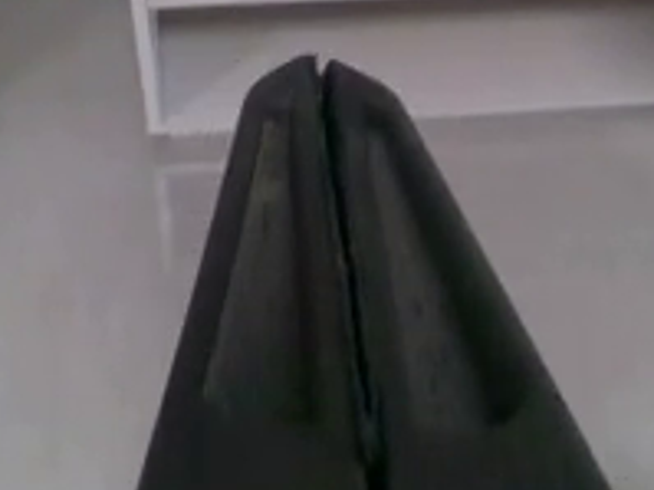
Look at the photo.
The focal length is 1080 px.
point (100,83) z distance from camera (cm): 78
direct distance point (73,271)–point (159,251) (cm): 6
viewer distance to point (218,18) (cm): 78
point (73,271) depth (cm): 71
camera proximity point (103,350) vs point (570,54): point (103,350)
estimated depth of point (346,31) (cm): 78
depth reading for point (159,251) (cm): 72
